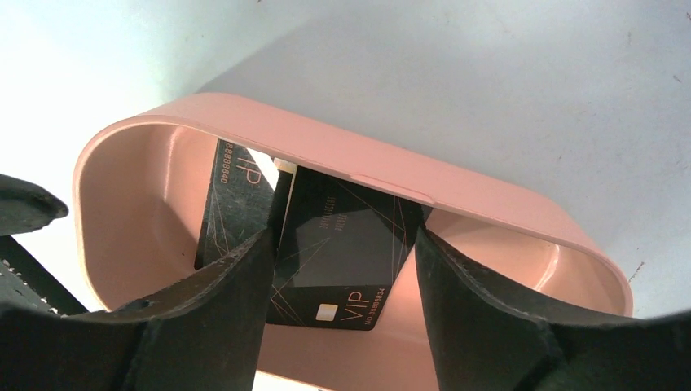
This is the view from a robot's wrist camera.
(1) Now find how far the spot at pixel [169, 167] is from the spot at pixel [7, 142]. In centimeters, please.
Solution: 7.7 cm
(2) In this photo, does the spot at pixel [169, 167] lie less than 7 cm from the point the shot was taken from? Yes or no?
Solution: No
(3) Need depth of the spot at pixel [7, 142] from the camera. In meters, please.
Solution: 0.153 m
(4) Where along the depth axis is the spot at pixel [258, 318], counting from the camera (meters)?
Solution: 0.115 m
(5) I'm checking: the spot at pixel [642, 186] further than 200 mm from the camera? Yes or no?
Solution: No
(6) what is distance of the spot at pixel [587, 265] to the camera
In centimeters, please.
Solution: 12.8 cm
